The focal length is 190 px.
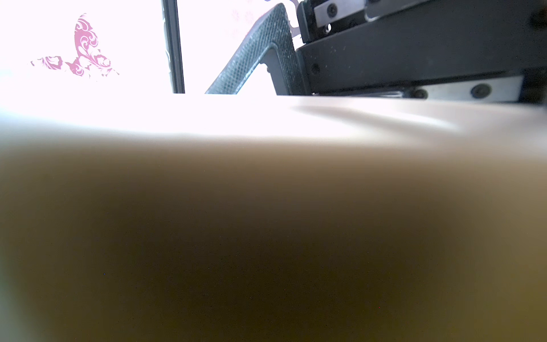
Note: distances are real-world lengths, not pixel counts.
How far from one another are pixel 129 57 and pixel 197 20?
0.24 meters

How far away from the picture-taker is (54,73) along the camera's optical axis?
17.34 inches

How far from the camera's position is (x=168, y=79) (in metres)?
0.74

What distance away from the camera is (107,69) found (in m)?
0.54

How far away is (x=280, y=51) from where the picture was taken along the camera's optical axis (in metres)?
0.09

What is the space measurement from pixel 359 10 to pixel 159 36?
2.580 feet

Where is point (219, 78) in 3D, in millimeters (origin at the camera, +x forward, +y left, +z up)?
(72, 21, 30)

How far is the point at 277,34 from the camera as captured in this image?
8.7 cm

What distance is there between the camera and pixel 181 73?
0.74 metres

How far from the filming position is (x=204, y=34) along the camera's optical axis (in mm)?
638

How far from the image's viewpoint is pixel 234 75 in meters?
0.07

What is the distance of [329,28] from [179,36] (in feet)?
2.50

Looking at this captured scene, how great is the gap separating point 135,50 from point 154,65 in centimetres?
7.8

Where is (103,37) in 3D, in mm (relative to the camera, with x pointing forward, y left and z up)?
(505, 461, 317)

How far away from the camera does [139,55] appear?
0.61 meters

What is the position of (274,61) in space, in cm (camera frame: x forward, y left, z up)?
(9.0, 0.0, 4.5)
